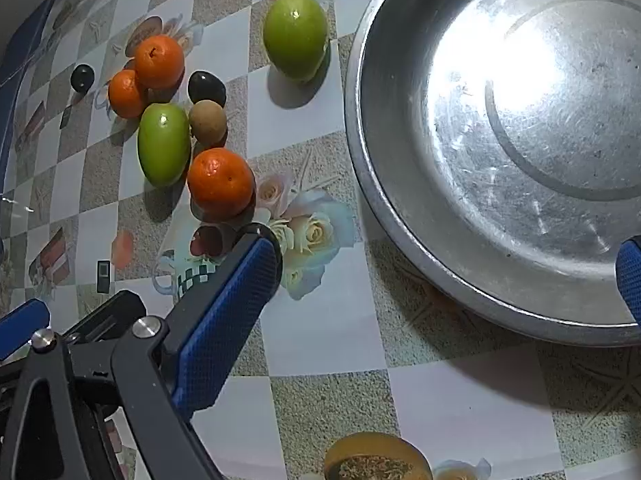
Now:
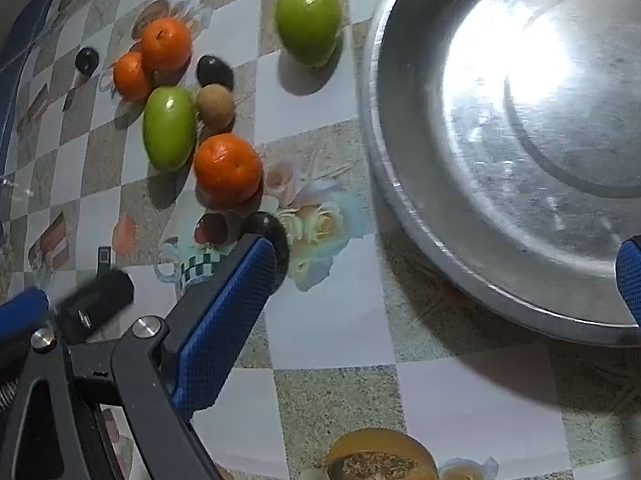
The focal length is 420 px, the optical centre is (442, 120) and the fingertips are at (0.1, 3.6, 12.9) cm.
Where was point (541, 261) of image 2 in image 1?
[526, 264]
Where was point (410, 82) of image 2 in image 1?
[394, 93]
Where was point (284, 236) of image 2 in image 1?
[277, 244]
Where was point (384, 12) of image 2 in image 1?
[366, 26]
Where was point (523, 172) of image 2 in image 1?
[508, 178]
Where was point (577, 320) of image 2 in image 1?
[564, 322]
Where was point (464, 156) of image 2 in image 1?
[449, 164]
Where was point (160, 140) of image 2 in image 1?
[155, 156]
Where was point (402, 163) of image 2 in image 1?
[388, 172]
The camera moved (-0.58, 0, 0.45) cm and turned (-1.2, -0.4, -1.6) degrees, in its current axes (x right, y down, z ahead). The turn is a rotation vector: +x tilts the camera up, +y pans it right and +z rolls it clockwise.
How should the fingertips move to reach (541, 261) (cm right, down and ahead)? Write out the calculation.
Match in image 1: (526, 264)
Lens distortion: too large to triangulate
Depth by eye ≈ 16.4 cm
Right of the camera ≈ 4.1 cm
Down from the camera ≈ 5.8 cm
Offset = (right, down, depth) - fingertips = (4.1, 5.8, 16.4) - (0.1, 3.6, 12.9) = (4.0, 2.2, 3.5) cm
Would the fingertips close on that exact spot? no
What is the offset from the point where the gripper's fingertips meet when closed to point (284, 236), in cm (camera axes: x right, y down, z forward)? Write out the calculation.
Match in image 1: (277, 244)
Lens distortion: too large to triangulate
Depth by eye ≈ 18.7 cm
Right of the camera ≈ -7.7 cm
Down from the camera ≈ 5.6 cm
Offset = (right, down, depth) - fingertips = (-7.7, 5.6, 18.7) - (0.1, 3.6, 12.9) = (-7.8, 2.0, 5.8) cm
Would the fingertips close on that exact spot? no
